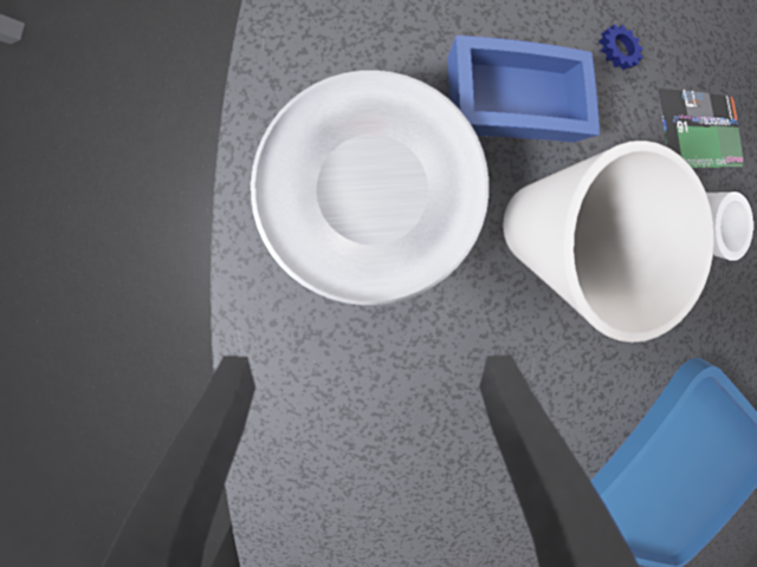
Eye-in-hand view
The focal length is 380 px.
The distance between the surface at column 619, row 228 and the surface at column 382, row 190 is 12 cm.
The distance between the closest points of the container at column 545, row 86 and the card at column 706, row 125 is 7 cm.
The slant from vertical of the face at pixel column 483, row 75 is 90°.
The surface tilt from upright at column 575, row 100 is 0°.
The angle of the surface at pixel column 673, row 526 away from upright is 90°.
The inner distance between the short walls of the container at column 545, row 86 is 6 cm.
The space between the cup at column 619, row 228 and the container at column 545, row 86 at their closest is 2 cm.
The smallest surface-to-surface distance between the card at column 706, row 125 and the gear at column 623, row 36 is 2 cm.
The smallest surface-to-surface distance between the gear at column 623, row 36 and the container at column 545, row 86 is 3 cm.
